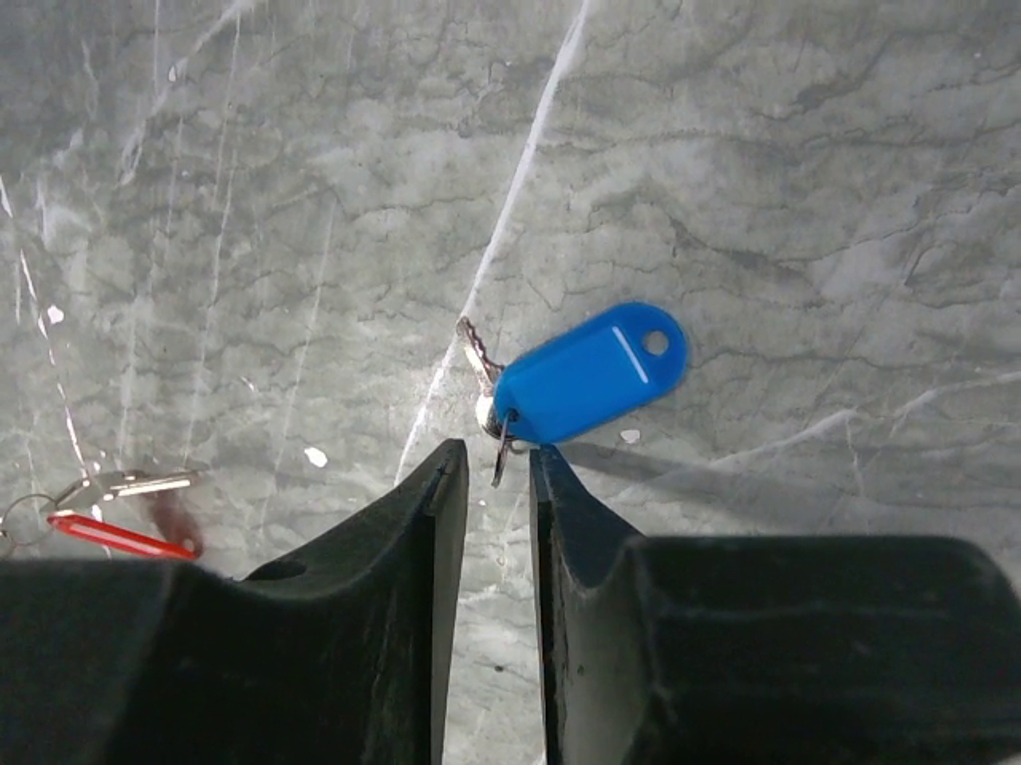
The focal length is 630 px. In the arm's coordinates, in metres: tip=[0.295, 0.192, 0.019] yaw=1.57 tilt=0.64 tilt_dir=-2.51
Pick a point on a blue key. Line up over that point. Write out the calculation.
Blue key: pixel (600, 370)
Going straight down, the gripper lands at: (513, 445)
Error right in the picture ≈ 0.021 m
Error up in the picture ≈ 0.023 m
Picture right, in the arm's axes = (cos(yaw), sin(yaw)) = (cos(1.57), sin(1.57)) = (0.001, 1.000)
Picture up, in the arm's axes = (-sin(yaw), cos(yaw)) = (-1.000, 0.001)
Move = error right × picture right + error up × picture up = 0.021 × (0.001, 1.000) + 0.023 × (-1.000, 0.001) = (-0.023, 0.021) m
Target = tip + move = (0.295, 0.192) + (-0.023, 0.021) = (0.272, 0.213) m
Length of the move = √((-0.023)² + 0.021²) = 0.031 m
Lined up before moving (within 0.02 m)? 0.031 ≥ 0.02, so no
